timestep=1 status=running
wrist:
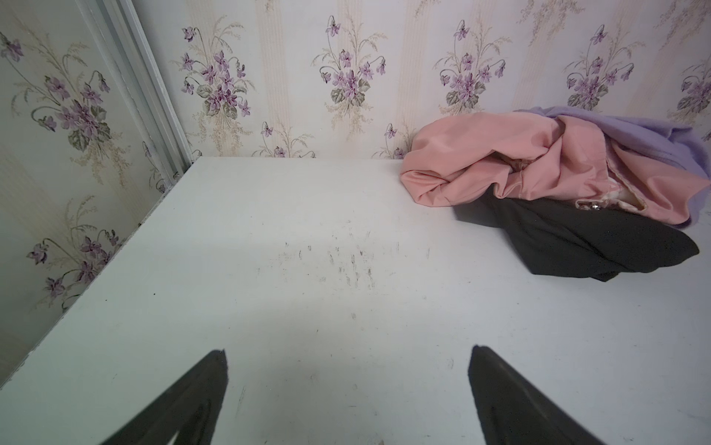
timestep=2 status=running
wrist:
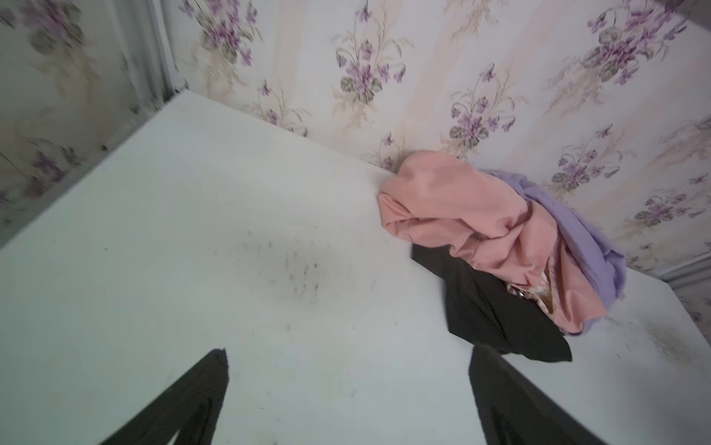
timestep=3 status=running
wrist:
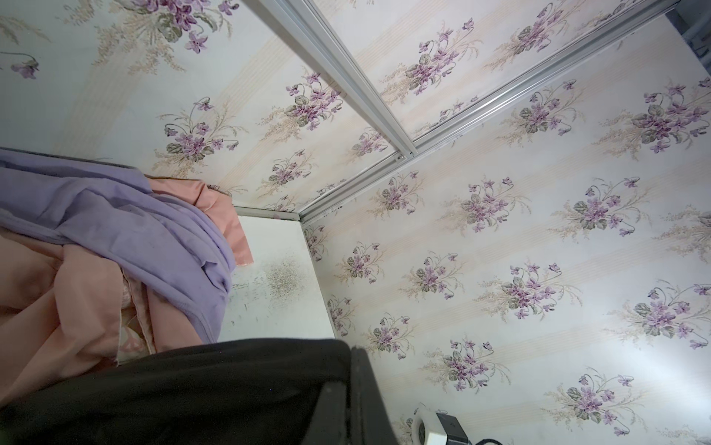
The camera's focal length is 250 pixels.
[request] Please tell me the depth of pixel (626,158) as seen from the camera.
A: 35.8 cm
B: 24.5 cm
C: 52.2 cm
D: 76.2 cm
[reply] C
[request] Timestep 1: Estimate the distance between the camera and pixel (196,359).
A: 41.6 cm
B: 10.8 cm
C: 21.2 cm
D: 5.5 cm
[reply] C
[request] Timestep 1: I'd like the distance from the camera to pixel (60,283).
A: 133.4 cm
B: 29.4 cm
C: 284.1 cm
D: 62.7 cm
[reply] B
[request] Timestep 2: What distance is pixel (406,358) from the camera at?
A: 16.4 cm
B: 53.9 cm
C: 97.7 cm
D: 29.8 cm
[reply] D
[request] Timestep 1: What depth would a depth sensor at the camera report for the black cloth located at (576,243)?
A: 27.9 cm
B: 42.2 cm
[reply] A
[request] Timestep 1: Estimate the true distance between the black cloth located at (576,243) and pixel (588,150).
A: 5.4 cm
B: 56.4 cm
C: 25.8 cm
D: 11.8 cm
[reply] D
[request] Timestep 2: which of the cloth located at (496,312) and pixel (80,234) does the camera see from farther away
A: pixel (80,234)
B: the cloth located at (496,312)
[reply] B
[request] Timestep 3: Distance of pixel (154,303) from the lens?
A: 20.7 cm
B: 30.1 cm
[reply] B
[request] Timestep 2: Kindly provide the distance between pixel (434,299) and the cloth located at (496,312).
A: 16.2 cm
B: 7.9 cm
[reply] B
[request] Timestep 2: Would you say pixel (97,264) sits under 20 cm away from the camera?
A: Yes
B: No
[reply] B
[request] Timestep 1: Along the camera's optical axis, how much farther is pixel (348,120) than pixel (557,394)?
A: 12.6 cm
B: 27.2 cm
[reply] B
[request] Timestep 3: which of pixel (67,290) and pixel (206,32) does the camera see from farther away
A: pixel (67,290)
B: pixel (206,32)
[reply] B
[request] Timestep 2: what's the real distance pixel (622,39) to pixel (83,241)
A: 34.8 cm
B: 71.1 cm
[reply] B
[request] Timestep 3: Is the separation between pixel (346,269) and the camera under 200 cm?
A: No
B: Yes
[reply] B
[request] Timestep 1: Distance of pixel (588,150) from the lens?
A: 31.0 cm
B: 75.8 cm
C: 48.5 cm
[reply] A
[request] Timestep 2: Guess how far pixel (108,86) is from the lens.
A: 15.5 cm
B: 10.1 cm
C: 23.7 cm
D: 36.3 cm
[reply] D
